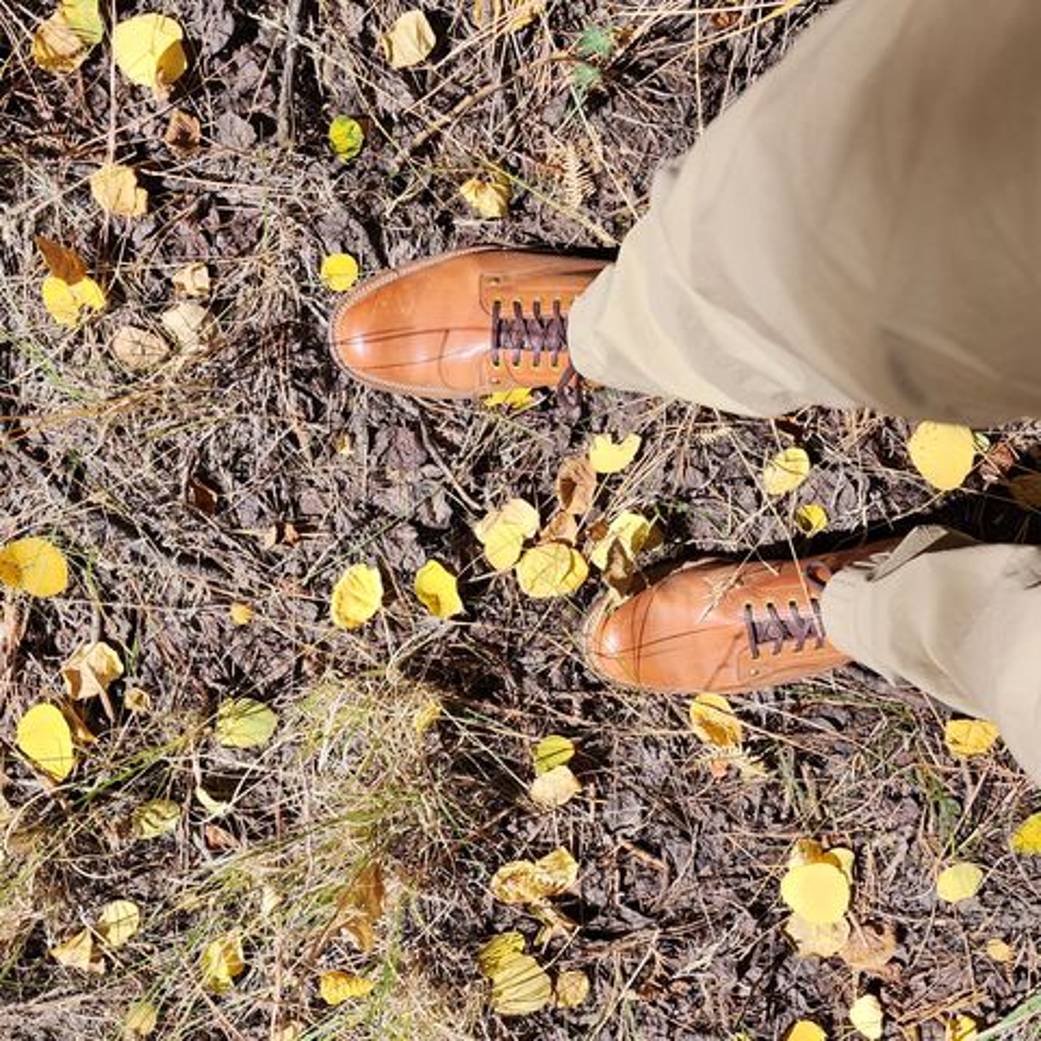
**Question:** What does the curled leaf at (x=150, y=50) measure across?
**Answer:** 0.05 m

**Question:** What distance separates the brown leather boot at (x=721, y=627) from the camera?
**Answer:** 1.32 m

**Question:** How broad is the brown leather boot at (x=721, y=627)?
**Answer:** 0.10 m

